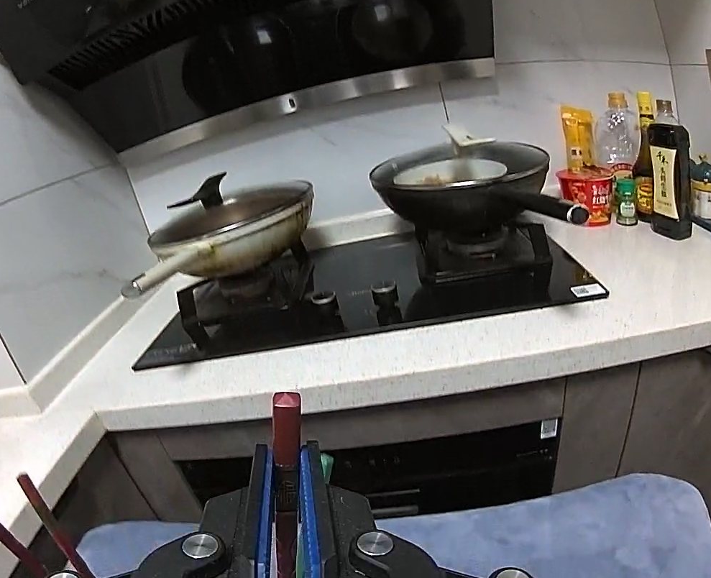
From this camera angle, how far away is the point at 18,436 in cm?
54.0

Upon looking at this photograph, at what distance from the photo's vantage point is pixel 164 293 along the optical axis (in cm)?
103.1

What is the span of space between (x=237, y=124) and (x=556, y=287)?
2.399 feet

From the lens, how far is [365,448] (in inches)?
23.39

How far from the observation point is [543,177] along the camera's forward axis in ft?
2.224

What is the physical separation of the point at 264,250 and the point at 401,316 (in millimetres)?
254

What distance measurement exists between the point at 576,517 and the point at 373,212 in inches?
32.57

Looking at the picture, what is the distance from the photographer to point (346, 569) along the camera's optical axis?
71mm

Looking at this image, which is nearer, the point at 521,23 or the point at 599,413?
the point at 599,413

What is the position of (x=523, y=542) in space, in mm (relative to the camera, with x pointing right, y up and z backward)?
(158, -216, -331)

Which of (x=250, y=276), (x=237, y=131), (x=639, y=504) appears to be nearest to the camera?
(x=639, y=504)

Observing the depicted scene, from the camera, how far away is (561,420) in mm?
563

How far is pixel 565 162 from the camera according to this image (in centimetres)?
97.9

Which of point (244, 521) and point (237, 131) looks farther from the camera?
point (237, 131)

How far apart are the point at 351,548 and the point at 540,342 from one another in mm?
504

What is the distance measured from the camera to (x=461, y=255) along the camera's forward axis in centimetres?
76.6

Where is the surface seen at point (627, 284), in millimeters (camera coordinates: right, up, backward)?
(428, 22, -606)

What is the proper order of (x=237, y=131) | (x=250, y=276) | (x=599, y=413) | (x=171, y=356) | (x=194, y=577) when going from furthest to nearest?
(x=237, y=131), (x=250, y=276), (x=171, y=356), (x=599, y=413), (x=194, y=577)

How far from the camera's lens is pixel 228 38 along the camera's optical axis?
0.756 metres

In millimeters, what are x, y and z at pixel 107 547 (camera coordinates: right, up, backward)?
(-278, -293, -388)

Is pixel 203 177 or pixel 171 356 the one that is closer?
pixel 171 356

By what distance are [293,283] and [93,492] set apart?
50.8 cm

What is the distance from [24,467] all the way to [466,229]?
0.781 metres
